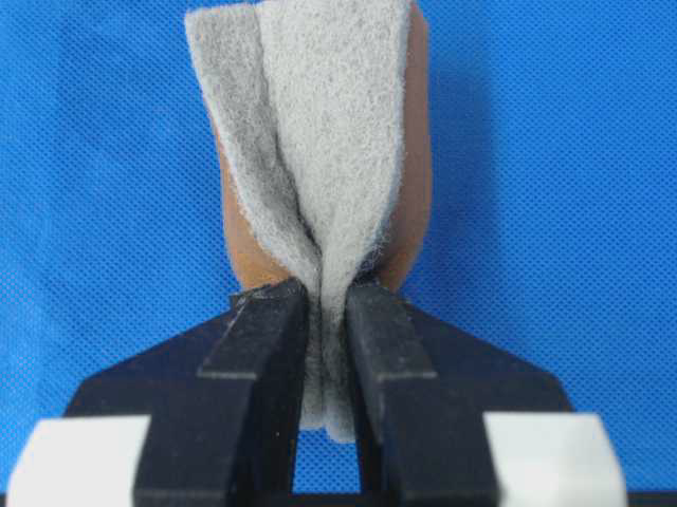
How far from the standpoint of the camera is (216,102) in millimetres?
155

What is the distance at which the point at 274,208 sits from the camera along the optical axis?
0.15 m

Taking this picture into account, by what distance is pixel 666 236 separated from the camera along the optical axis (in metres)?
0.19

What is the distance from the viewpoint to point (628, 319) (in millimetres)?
184

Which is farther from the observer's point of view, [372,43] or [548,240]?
[548,240]

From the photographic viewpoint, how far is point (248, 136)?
6.17 inches

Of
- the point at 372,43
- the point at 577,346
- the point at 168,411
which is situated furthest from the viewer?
the point at 577,346

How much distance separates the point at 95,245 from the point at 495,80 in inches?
4.72

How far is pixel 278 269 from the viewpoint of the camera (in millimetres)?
158

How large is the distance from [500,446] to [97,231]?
0.14 metres

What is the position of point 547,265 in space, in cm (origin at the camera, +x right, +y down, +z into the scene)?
(5.7, 0.1, 18.5)

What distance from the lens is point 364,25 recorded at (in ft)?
0.49

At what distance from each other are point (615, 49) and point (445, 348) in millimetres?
137

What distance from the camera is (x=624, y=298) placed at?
18.4cm

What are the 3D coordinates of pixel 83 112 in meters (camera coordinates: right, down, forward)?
(-0.070, -0.042, 0.193)

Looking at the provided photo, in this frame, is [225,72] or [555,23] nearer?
[225,72]

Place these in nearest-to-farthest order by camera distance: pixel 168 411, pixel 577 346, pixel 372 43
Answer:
pixel 168 411
pixel 372 43
pixel 577 346

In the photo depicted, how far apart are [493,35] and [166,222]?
10.6 cm

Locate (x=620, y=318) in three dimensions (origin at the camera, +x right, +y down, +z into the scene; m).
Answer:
(0.076, 0.015, 0.184)

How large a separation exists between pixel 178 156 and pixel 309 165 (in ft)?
0.17

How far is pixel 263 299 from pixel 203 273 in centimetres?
6.2

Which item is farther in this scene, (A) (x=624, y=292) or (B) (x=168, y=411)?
(A) (x=624, y=292)

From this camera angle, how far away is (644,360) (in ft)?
0.60
